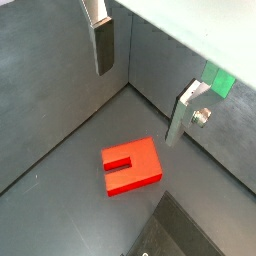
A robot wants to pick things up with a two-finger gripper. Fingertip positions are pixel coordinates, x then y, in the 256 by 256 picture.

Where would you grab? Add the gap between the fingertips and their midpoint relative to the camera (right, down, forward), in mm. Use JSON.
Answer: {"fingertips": [[126, 142], [148, 192]], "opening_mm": 90, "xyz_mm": [23, 53, 304]}

